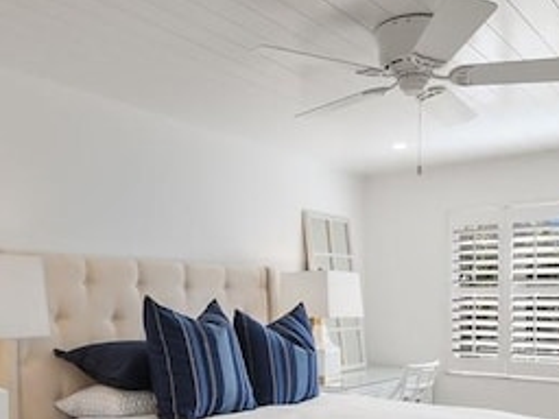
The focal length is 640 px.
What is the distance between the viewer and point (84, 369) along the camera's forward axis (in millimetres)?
2962

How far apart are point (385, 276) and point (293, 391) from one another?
7.84 feet

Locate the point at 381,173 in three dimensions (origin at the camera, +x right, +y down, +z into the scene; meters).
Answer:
(0.85, -0.27, 5.38)

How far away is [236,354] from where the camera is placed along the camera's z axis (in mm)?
2935

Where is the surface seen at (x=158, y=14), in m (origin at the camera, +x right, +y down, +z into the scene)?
(-0.44, -0.70, 2.54)

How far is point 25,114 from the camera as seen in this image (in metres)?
3.18

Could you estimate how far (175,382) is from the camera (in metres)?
2.65

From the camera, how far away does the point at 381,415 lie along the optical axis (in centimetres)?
266

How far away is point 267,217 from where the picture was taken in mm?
4444

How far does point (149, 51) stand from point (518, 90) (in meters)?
1.78

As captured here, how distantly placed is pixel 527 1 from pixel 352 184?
3122 millimetres

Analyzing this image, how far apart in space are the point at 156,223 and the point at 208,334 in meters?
1.05

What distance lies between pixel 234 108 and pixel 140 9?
1.19 meters

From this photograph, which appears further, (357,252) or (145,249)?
(357,252)

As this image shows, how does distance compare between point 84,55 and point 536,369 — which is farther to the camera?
point 536,369

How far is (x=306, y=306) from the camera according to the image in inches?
160

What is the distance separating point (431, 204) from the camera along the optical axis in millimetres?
5125

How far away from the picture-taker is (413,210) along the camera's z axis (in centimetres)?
521

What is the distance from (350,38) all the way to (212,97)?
3.30 feet

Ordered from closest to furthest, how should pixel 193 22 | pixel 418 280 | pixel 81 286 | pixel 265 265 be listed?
pixel 193 22, pixel 81 286, pixel 265 265, pixel 418 280

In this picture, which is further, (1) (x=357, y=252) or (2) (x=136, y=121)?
(1) (x=357, y=252)

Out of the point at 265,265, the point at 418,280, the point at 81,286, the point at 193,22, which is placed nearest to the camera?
the point at 193,22

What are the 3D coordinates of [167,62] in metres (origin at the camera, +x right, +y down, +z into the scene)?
(-0.49, -0.63, 3.01)
